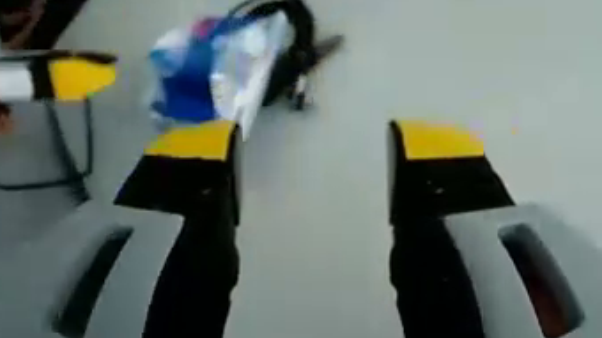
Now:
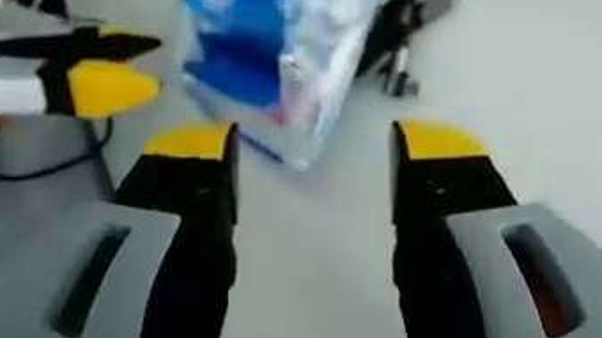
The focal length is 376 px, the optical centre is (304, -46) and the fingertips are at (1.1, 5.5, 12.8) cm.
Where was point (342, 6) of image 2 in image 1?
[253, 46]
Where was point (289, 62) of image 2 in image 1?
[217, 85]
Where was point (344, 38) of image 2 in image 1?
[254, 66]
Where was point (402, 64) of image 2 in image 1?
[301, 87]
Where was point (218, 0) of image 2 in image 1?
[177, 53]
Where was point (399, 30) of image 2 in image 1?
[298, 65]
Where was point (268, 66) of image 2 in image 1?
[209, 93]
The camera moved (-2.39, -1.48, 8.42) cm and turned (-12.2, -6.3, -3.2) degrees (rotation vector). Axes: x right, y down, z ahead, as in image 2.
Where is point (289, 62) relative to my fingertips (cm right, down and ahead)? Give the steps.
Match in image 1: (217, 85)
Lens distortion: too large to triangulate
Depth by eye ≈ 13.6 cm
Right of the camera = (x − centre x) × depth ÷ focal length = (289 − 304) × 13.6 ÷ 376 = -0.5 cm
Down from the camera = (y − centre y) × depth ÷ focal length = (62 − (-46)) × 13.6 ÷ 376 = 3.9 cm
Offset = (right, down, depth) − fingertips = (-0.5, 3.9, 13.6) − (1.1, 5.5, 12.8) = (-1.6, -1.6, 0.8) cm
Would closing now pinch that exact spot? maybe
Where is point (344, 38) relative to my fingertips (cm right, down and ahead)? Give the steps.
Match in image 1: (254, 66)
Lens distortion: small
Corrected for the turn = (254, 66) rotated by (12.2, 6.3, 3.2) degrees = (293, -19)
Parallax in y = -19 − 38 = -57 px
Pixels from centre = -19 − (-46) = 27 px
Depth = (focal length × move down − pixels from centre × move ahead) ÷ parallax = (376 × (-1.48) − 27 × 8.42) ÷ (-57) = (-556.48 − 227.34) ÷ (-57) = -783.82 ÷ (-57) = 13.8 cm
Right of the camera = (x − centre x) × depth ÷ focal length = (344 − 304) × 13.8 ÷ 376 = 1.5 cm
Down from the camera = (y − centre y) × depth ÷ focal length = (38 − (-46)) × 13.8 ÷ 376 = 3.1 cm
Offset = (right, down, depth) − fingertips = (1.5, 3.1, 13.8) − (1.1, 5.5, 12.8) = (0.4, -2.4, 1.0) cm
Would closing now pinch that exact spot? no
